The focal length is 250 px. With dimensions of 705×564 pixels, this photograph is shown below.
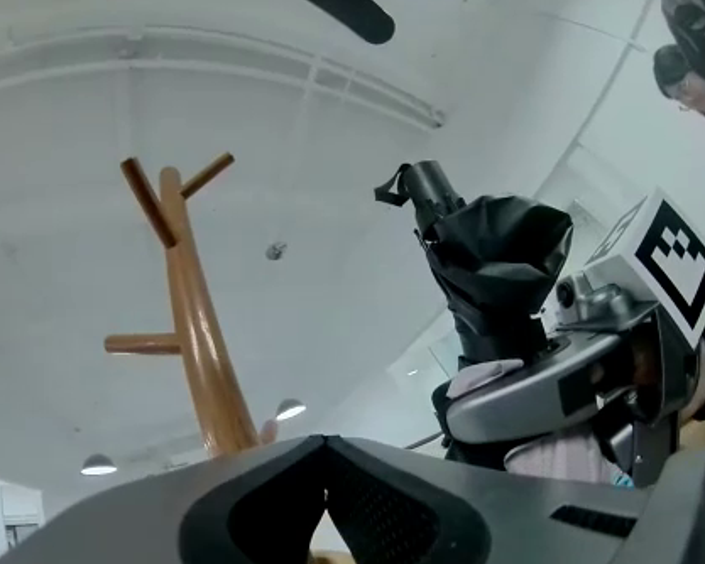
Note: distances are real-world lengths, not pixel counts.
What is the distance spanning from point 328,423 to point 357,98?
19.287ft

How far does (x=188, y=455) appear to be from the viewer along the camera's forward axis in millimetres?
4260

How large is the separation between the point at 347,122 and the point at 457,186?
1.277 metres

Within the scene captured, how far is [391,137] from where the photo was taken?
2.617 meters

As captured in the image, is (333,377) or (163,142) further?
(333,377)

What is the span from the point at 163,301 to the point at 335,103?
2757 mm

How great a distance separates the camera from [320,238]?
3.140 m

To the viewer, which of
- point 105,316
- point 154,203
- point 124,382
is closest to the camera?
point 154,203

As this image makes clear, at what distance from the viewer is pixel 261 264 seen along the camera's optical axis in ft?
9.544

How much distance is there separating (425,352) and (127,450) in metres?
6.601

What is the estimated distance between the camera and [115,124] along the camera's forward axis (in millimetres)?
1270

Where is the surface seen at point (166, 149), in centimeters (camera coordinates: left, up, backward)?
(143.1, 110.2, -162.4)

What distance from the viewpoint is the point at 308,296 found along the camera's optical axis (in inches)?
146.58

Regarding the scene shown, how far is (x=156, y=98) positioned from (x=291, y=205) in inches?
61.72

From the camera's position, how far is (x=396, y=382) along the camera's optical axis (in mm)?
4019

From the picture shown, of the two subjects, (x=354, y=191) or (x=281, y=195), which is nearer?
(x=281, y=195)

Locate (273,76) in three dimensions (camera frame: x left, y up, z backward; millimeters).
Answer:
(530, 1512, -1559)

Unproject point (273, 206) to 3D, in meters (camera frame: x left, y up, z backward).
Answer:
(0.800, 0.786, -2.511)

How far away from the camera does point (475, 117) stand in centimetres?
229.2

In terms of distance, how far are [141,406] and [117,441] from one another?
1.470 m

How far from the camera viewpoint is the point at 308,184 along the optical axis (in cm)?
255.3

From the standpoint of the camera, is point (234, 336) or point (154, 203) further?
point (234, 336)

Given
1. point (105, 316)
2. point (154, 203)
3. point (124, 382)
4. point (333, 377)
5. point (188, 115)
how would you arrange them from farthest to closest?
1. point (333, 377)
2. point (124, 382)
3. point (105, 316)
4. point (188, 115)
5. point (154, 203)
